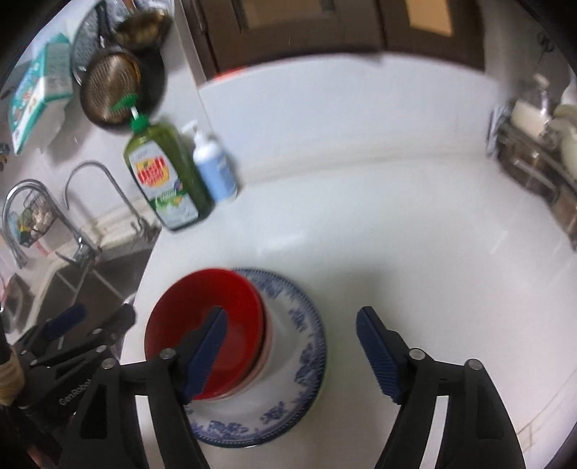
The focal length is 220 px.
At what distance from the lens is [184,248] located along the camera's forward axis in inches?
14.30

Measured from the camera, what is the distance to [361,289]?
0.25 meters

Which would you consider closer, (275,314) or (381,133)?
(275,314)

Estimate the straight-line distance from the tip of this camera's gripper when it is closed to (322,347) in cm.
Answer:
8.4

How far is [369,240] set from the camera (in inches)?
11.52

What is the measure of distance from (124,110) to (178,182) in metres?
0.19

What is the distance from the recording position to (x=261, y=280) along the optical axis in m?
0.26

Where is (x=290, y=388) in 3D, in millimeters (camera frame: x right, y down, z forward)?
(-1, 124, 171)

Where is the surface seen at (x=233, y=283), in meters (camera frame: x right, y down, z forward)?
(-0.049, 0.029, 0.180)

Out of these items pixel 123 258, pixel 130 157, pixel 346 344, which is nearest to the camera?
pixel 346 344

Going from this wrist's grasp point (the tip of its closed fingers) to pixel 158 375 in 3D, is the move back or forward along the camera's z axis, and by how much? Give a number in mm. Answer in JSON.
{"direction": "back", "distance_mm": 70}

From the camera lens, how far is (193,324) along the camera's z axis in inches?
7.46

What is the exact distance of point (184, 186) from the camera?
34.1 cm

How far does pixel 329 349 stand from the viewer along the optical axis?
0.21 meters

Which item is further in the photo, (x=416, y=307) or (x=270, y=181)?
(x=270, y=181)

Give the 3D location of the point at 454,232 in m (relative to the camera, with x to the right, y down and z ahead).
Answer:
(0.245, -0.026, 0.268)

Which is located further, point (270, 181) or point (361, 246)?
point (270, 181)

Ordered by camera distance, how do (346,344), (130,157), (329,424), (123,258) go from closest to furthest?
(329,424), (346,344), (130,157), (123,258)

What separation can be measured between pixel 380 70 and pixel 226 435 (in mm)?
570

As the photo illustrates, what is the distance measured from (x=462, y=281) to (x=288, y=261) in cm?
23.4

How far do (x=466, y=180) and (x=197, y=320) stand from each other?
1.714 feet

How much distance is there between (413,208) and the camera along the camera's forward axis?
31.7 centimetres

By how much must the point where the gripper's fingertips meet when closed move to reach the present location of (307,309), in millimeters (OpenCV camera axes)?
(15, 24, 89)

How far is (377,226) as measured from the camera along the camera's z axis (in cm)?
30.7

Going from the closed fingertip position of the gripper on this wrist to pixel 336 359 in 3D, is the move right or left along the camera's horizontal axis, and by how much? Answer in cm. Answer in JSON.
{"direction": "right", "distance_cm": 4.4}

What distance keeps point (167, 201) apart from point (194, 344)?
0.34 meters

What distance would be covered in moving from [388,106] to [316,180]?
0.727 feet
